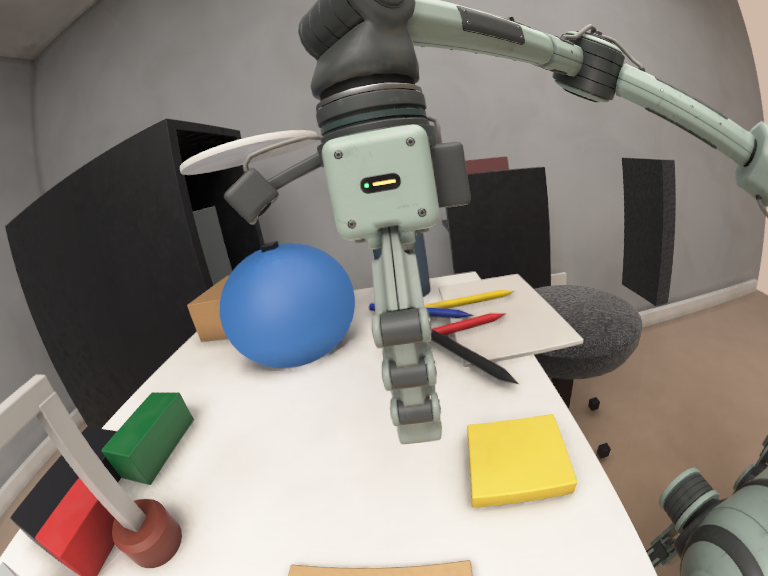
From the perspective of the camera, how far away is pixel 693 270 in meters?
1.49

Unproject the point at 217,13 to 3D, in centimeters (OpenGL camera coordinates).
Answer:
(-83.1, 137.0, -112.6)

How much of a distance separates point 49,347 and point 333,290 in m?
1.48

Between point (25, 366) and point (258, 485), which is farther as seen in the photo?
point (25, 366)

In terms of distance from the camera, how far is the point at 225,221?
1166 millimetres

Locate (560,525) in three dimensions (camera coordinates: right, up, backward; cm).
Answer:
(13.9, -18.7, -19.1)

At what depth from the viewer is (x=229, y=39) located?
1.19 m

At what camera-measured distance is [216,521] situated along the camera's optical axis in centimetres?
24.0

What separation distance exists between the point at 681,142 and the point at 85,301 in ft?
9.50

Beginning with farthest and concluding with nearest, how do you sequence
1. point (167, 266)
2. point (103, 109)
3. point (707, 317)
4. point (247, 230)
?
point (707, 317) > point (103, 109) > point (247, 230) > point (167, 266)

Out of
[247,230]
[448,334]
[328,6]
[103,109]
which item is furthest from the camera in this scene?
[103,109]

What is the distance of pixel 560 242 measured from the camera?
1.49m

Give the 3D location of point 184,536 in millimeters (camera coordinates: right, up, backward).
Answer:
(-192, -239, -218)

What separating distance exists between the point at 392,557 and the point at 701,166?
236.8 cm

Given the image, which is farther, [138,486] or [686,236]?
[686,236]

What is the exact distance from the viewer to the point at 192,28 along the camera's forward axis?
1148 mm

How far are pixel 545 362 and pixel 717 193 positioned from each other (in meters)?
1.95

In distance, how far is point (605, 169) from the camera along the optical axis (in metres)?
1.34

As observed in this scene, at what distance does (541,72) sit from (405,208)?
1597mm

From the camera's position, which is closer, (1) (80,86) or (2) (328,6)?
(2) (328,6)

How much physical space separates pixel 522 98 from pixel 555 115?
7.10 inches

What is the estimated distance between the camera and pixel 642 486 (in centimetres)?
73.5

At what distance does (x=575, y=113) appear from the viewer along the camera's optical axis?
1264mm
